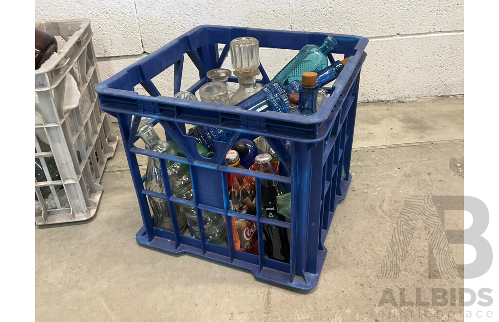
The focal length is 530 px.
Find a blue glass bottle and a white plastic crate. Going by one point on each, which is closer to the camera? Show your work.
Blue glass bottle: at (279, 91), depth ≈ 80.7 cm
White plastic crate: at (69, 128), depth ≈ 91.9 cm
Compare the depths: 80.7 < 91.9
Closer to the camera: blue glass bottle
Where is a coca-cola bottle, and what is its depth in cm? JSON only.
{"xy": [271, 213], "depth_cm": 83.3}
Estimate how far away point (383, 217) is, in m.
0.966
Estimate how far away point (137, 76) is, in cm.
82.2
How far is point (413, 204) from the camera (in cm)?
99.5
